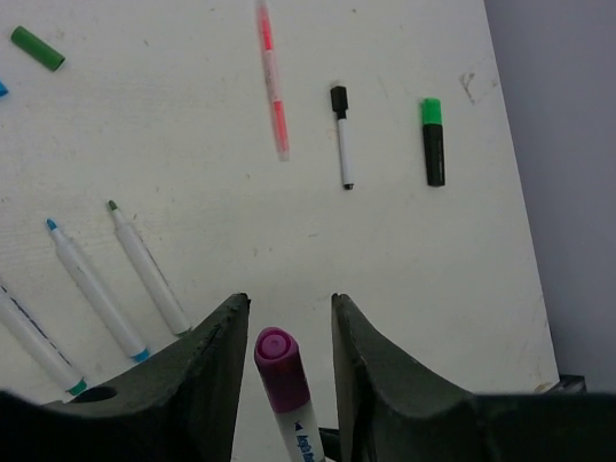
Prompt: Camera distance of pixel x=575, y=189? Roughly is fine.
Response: Pixel x=575, y=189 is at a depth of 64 cm.

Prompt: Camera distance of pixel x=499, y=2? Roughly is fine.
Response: Pixel x=499, y=2 is at a depth of 70 cm.

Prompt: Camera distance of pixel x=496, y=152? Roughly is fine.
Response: Pixel x=496, y=152 is at a depth of 62 cm.

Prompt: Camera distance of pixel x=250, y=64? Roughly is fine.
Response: Pixel x=250, y=64 is at a depth of 40 cm.

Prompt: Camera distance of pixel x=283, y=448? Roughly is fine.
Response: Pixel x=283, y=448 is at a depth of 37 cm.

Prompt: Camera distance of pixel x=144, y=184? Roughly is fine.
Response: Pixel x=144, y=184 is at a depth of 33 cm.

